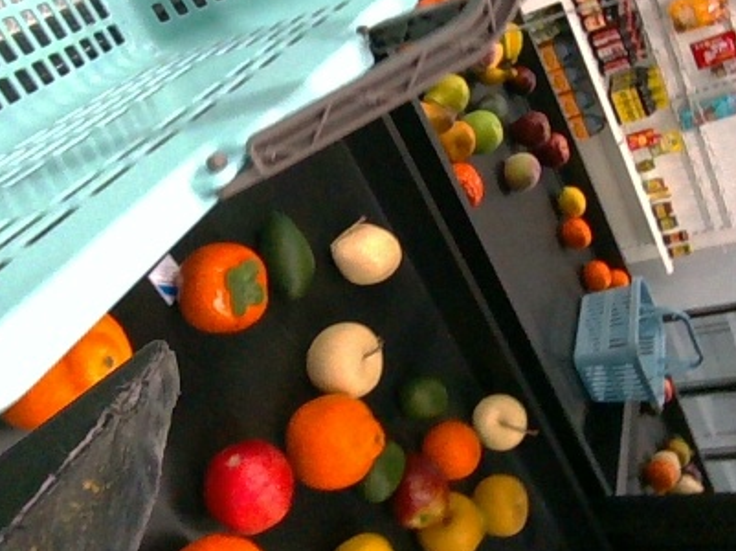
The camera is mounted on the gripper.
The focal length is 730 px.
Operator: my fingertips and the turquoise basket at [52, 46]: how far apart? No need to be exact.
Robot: about 40 cm
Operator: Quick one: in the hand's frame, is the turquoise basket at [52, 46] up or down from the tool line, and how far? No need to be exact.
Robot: down: 6 cm
